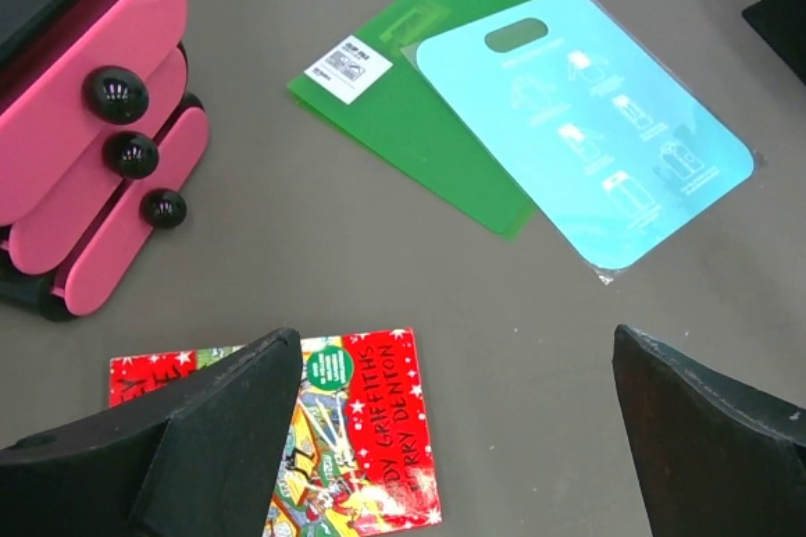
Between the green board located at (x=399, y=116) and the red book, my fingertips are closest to the red book.
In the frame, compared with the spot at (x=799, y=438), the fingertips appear higher.
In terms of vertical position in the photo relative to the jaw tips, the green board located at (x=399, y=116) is further up.
